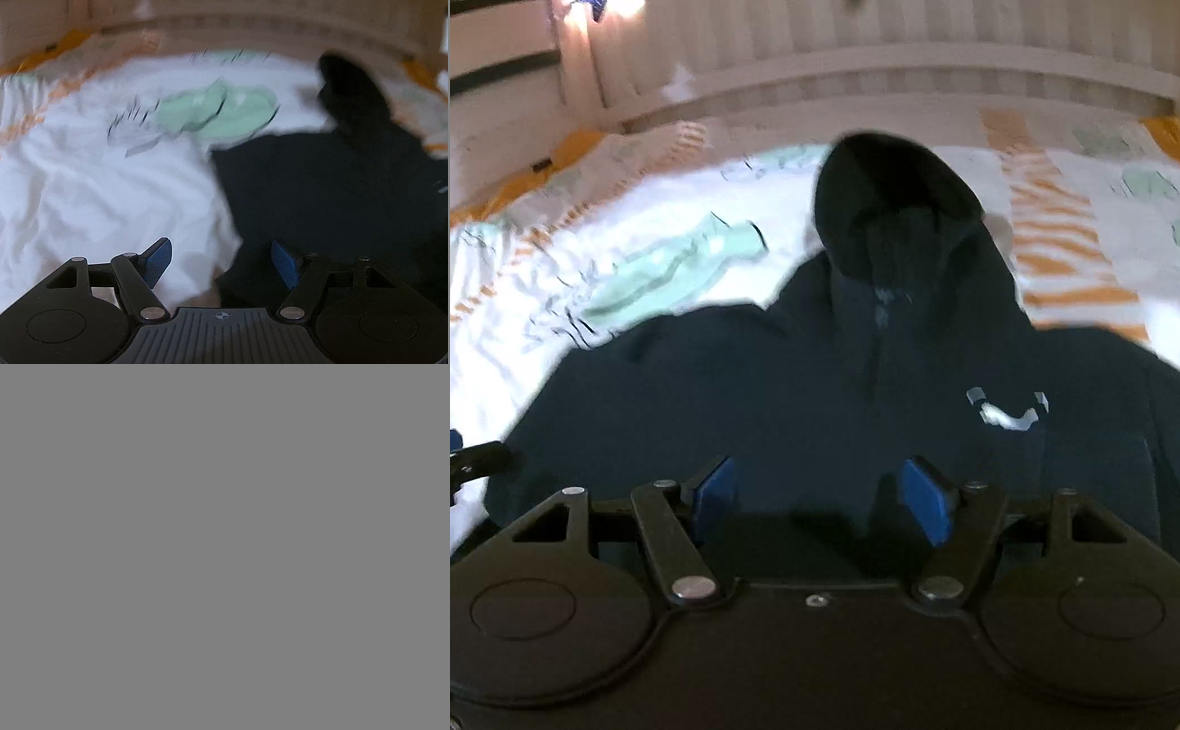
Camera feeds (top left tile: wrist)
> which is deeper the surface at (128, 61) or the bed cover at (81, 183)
The surface at (128, 61).
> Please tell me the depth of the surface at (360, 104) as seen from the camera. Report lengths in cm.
Roughly 36.8 centimetres.
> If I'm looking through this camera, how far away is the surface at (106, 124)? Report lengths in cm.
Roughly 33.0 centimetres.
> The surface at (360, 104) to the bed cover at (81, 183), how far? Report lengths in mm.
Roughly 454 millimetres.
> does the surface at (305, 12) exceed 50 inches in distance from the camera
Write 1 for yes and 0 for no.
0
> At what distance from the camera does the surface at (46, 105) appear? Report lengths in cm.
Roughly 42.1 centimetres.
